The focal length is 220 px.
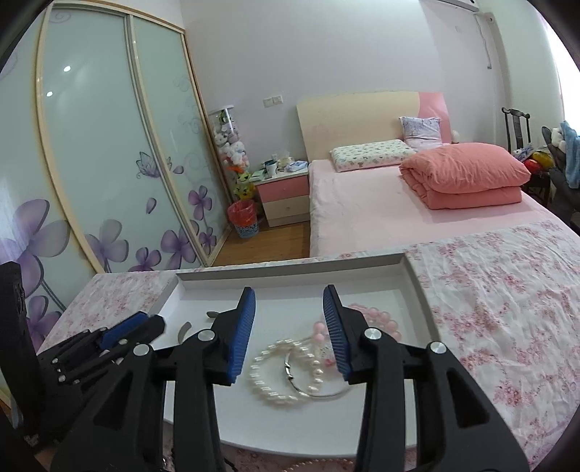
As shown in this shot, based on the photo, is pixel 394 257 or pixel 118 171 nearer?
pixel 394 257

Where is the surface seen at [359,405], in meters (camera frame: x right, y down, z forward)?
(0.057, 0.139, 0.138)

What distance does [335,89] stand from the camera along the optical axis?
66.12 inches

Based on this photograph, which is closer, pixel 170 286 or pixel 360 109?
pixel 170 286

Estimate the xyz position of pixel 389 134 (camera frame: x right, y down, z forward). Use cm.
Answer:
(91.0, -92.4, 174.5)

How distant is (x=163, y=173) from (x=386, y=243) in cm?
140.6

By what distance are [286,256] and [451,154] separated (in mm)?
1265

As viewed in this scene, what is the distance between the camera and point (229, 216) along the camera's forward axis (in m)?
1.938

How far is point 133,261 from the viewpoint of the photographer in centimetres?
99.7

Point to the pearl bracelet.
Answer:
(279, 374)

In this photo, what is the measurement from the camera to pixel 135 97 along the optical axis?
0.991 meters

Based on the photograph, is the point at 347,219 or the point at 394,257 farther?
the point at 347,219

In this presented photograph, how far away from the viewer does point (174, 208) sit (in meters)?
1.416

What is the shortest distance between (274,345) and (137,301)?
28.8cm

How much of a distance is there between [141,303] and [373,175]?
1.457 meters

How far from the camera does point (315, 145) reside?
1890mm

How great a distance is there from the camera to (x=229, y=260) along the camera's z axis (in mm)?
1753

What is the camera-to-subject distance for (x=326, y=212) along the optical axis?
44.04 inches
